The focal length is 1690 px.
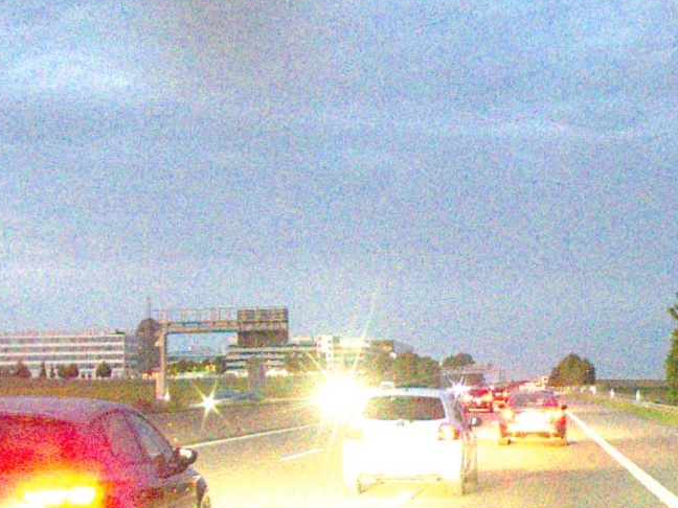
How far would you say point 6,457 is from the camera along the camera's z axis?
9.26 m

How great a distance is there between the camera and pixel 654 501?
77.5 feet

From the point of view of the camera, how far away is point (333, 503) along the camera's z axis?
23183 millimetres

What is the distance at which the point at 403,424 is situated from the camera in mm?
22922

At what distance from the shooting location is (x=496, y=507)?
72.6 ft
